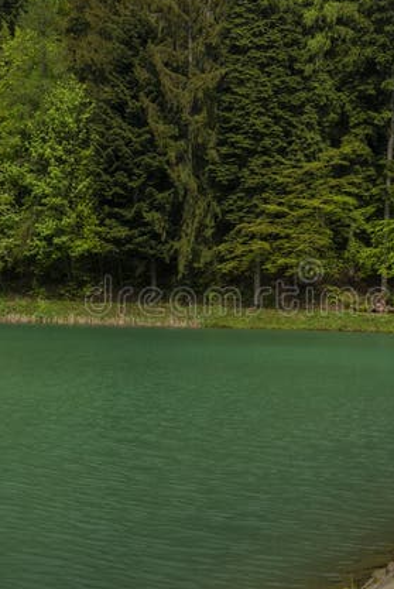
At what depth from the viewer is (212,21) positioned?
52.3 meters

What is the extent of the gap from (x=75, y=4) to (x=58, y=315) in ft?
91.3

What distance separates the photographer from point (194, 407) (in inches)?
751

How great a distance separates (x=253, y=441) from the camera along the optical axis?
1525cm

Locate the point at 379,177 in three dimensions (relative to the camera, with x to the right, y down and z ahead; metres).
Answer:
(12.03, -7.75, 52.60)

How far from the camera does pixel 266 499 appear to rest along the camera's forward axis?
11.2m

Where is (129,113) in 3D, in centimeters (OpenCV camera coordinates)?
(-434, -1166, 5226)

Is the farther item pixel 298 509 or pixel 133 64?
pixel 133 64

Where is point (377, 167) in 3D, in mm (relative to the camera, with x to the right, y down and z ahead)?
(11935, -8398, 52596)

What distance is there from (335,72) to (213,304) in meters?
18.2

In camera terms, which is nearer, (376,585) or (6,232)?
(376,585)

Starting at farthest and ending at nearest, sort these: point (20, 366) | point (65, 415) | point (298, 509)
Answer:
point (20, 366) > point (65, 415) > point (298, 509)

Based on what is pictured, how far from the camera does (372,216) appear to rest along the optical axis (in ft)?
174

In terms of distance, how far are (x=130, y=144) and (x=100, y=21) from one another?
12.8 m

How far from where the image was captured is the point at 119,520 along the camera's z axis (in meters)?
10.0

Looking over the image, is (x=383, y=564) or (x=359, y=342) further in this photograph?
(x=359, y=342)

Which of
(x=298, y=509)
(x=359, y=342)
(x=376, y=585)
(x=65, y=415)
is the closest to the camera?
(x=376, y=585)

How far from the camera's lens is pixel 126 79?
5228 centimetres

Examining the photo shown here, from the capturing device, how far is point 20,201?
187ft

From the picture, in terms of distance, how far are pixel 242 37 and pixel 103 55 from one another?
9.99 m

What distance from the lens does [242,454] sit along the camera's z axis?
14107 millimetres

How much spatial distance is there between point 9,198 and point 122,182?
8901mm

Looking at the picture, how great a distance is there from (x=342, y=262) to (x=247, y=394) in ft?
105
